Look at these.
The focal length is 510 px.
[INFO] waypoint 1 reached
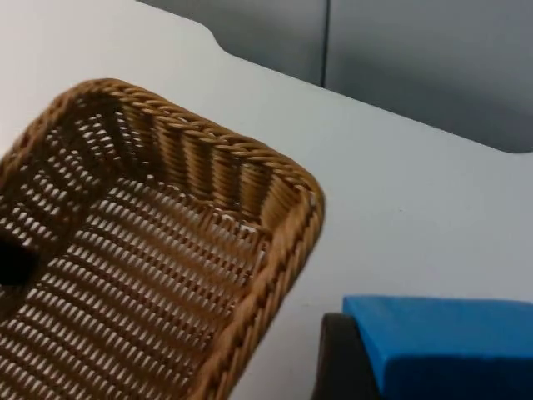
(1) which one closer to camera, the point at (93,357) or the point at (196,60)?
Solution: the point at (93,357)
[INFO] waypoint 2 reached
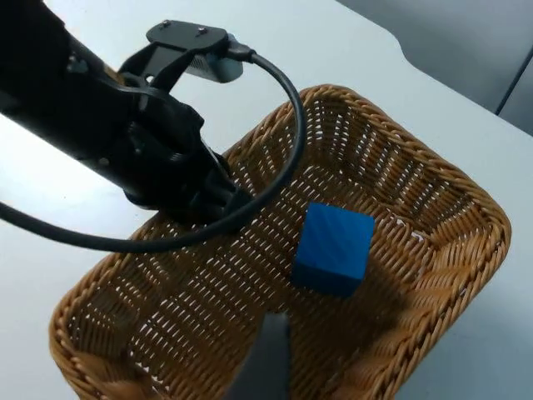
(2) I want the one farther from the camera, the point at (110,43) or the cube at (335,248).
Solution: the point at (110,43)
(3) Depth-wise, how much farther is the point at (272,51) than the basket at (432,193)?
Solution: 173 millimetres
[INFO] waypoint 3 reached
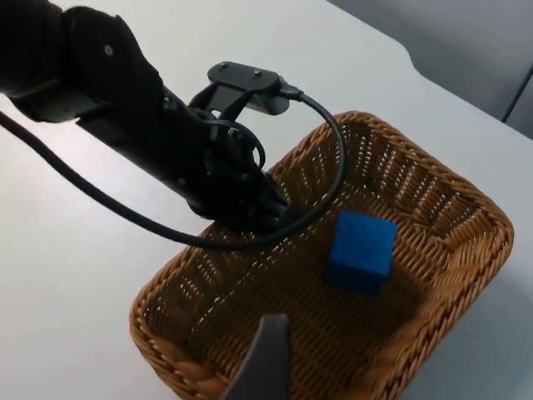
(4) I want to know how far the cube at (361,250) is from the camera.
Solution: 426 millimetres
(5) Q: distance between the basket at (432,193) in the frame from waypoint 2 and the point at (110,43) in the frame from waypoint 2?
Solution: 406 millimetres
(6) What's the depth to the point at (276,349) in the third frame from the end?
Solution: 442 millimetres
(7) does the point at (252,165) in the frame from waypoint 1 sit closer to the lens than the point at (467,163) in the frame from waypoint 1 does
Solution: yes
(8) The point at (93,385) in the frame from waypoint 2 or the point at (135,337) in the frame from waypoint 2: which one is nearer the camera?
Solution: the point at (93,385) in the frame from waypoint 2
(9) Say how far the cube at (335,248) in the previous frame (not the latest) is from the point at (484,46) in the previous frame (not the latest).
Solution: 364 millimetres
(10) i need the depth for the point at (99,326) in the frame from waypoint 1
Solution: 370 millimetres
